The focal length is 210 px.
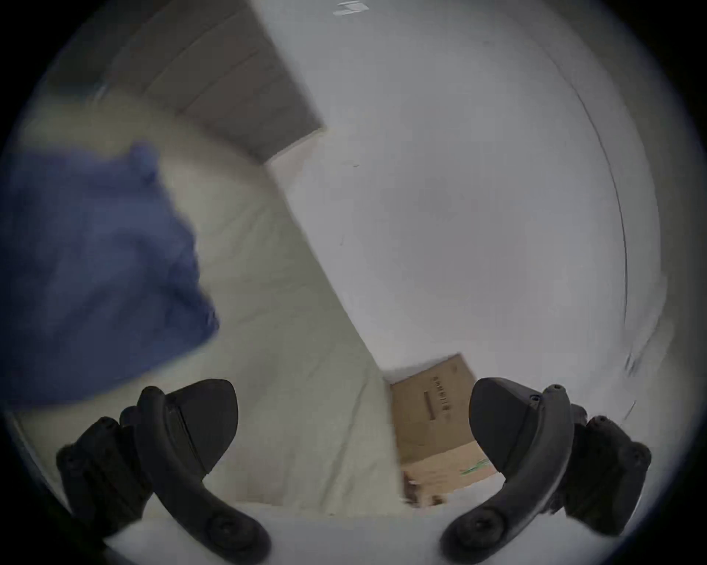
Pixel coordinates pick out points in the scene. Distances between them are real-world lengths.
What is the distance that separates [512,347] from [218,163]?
182.8 cm

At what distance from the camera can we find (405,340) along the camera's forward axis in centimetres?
116.7

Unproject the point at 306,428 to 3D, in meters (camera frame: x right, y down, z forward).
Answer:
(-0.106, 0.325, 0.389)

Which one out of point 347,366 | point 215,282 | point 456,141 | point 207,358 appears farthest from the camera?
point 456,141

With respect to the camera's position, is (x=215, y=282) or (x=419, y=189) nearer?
(x=215, y=282)

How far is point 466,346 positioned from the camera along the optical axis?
1.148 meters

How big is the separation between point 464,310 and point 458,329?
0.124 metres

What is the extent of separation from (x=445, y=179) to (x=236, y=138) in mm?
988

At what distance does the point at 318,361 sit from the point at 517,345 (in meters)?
1.353

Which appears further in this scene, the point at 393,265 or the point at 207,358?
the point at 393,265

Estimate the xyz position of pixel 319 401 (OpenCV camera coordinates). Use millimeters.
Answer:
(-90, 310, 492)

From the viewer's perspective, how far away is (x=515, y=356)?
1.136 metres

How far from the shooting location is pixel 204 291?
1.076 ft

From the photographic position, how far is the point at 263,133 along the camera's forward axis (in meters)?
0.680

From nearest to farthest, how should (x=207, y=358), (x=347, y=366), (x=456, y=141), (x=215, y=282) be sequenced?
(x=207, y=358)
(x=215, y=282)
(x=347, y=366)
(x=456, y=141)

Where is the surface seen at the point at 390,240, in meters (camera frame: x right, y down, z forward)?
(0.186, -0.221, 1.038)

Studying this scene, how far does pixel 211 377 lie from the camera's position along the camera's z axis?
262 millimetres

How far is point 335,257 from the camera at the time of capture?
108.5 centimetres

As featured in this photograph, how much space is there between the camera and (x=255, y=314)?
1.452ft

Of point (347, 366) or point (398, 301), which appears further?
point (398, 301)

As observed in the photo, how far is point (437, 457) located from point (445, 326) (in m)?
0.711

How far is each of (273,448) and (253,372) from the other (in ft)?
0.497

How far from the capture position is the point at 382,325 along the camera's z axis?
1.155m
